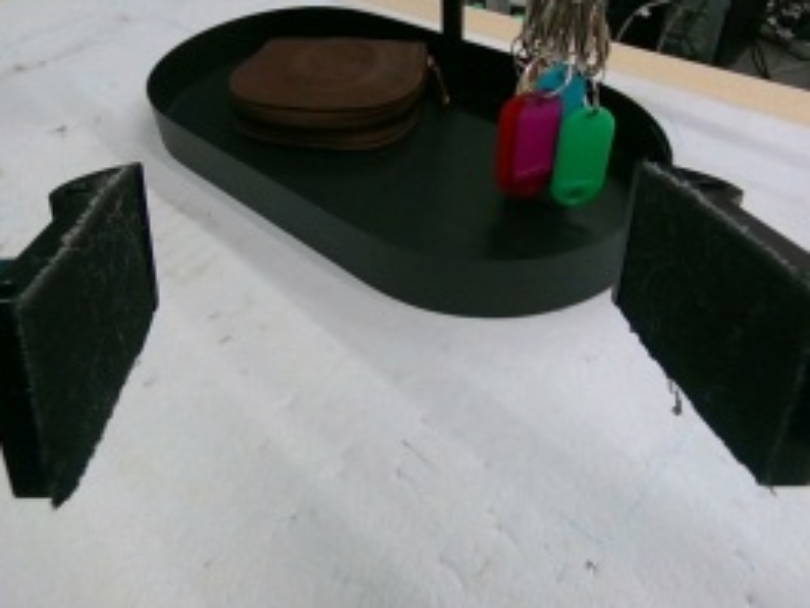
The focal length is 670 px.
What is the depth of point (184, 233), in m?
0.32
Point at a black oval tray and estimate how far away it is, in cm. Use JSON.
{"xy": [398, 209], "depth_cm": 31.1}
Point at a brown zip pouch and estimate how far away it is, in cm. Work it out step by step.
Pixel: (325, 93)
Opposite edges: (230, 93), (423, 93)
Apparent size = 423 - 230 = 193 px
Physical size ~ 10.3 cm
Depth = focal length * physical size / apparent size = 670 * 10.3 / 193 = 35.8 cm
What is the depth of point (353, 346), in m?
0.25
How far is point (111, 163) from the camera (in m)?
0.37
